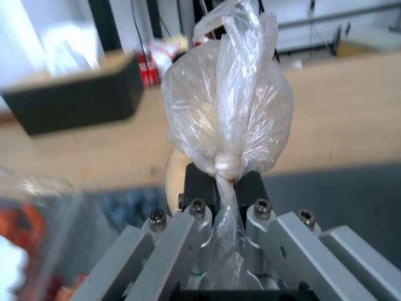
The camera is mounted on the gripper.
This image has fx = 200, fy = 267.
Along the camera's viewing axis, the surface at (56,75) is 39.3 cm out.
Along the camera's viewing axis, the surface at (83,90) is 36.9 cm out.
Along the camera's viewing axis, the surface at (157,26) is 104.9 cm out.
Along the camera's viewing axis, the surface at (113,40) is 58.6 cm out.
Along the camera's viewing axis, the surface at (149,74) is 79.6 cm out.
